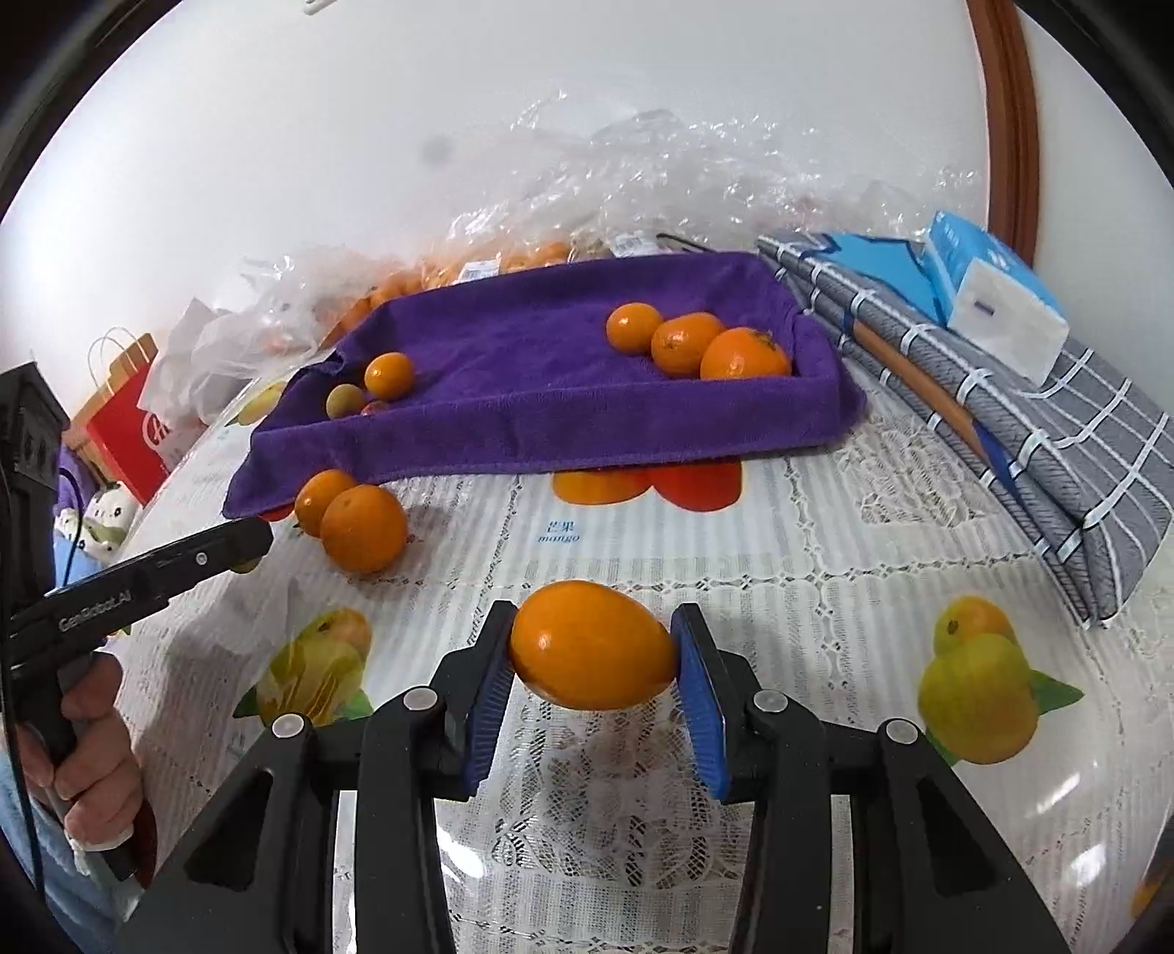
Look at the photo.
the large oval orange fruit @ (585, 643) width: 1.5 in
